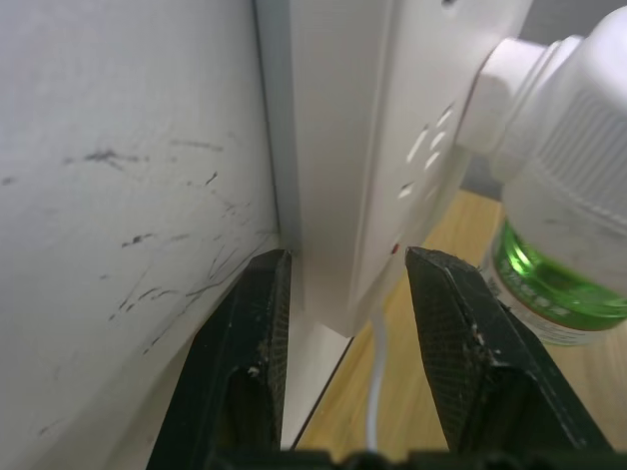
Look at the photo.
true distance the surface at (238, 384) to the power strip at (343, 144): 4.4 centimetres.
true distance the surface at (65, 420) to the surface at (178, 278): 2.9 centimetres.
true distance the surface at (387, 148) to the surface at (67, 180): 5.0 centimetres.
true distance the surface at (239, 133) to the surface at (360, 79): 2.6 centimetres.
depth at the surface at (178, 278): 7.7 centimetres.
the power strip at (343, 144) z distance from camera: 6.8 centimetres.
